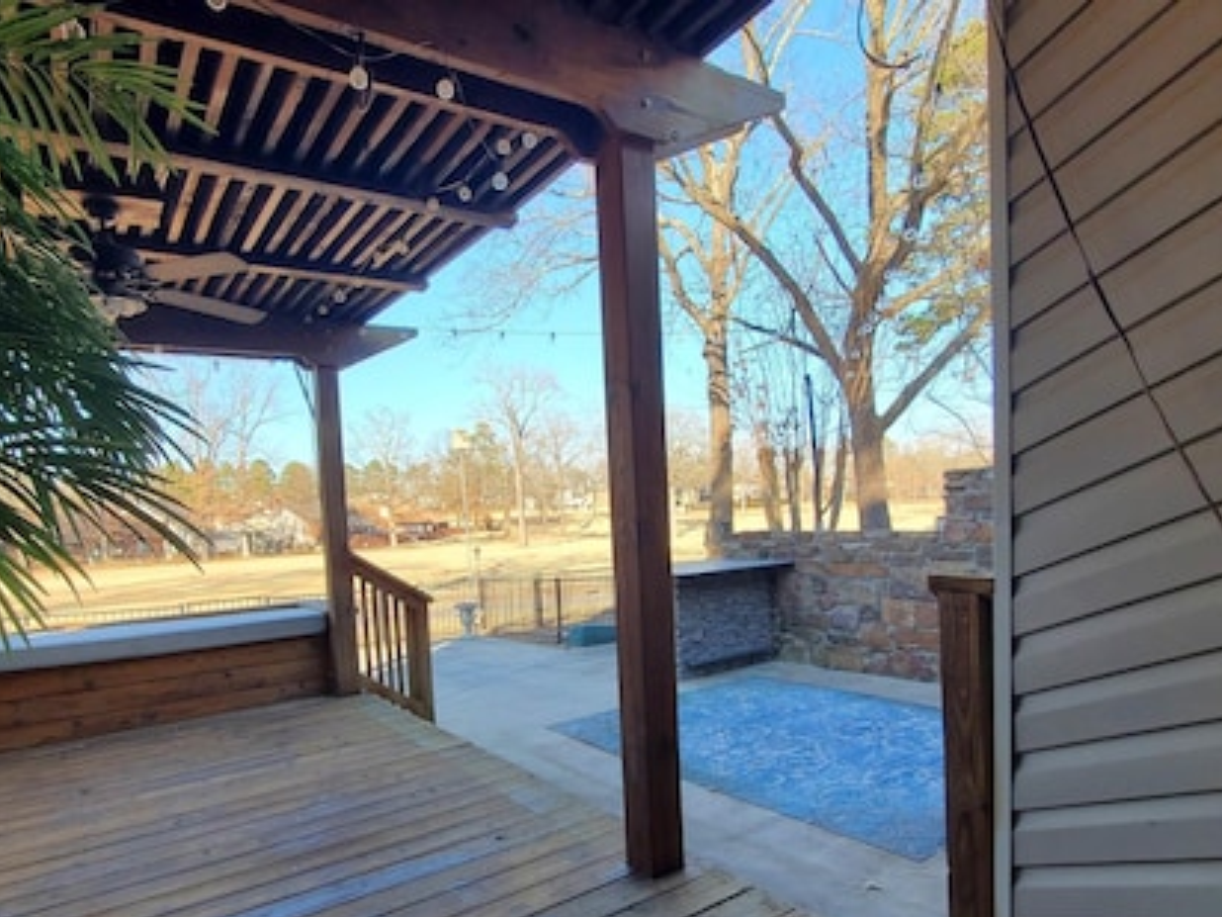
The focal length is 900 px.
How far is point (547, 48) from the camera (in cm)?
297.6
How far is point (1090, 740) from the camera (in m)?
2.400
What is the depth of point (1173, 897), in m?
2.290
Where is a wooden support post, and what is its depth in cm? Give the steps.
Pixel: (639, 503)
Edge pixels: (615, 135), (656, 871)
Size in pixels = sqrt((656 - 615)**2 + (871 - 135)**2) = 737 px
True size ~ 257.2 cm
Distance from the camera = focal length * true size / size in pixels = 900 * 257.2 / 737 = 314.1 cm
